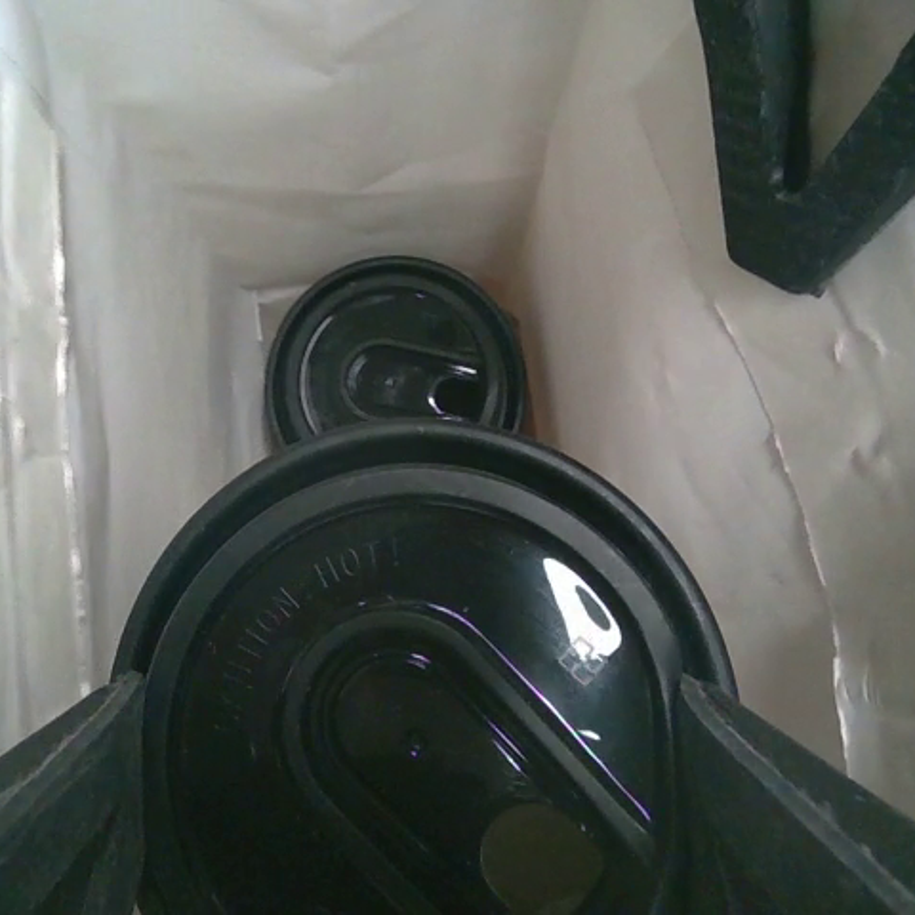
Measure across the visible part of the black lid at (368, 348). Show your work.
Actual size ≈ 10.8 cm
Endpoints: (269, 355), (515, 339)
Apparent size = √((515 - 269)² + (355 - 339)²) = 247 px
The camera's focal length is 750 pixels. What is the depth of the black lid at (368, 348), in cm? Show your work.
Distance = focal length · actual size / apparent size = 750 · 10.8 / 247 = 32.8 cm
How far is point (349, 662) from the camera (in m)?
0.10
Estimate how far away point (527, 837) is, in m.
0.09
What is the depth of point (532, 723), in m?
0.09
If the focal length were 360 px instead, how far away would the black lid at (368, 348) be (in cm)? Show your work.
Distance = focal length · actual size / apparent size = 360 · 10.8 / 247 = 15.7 cm
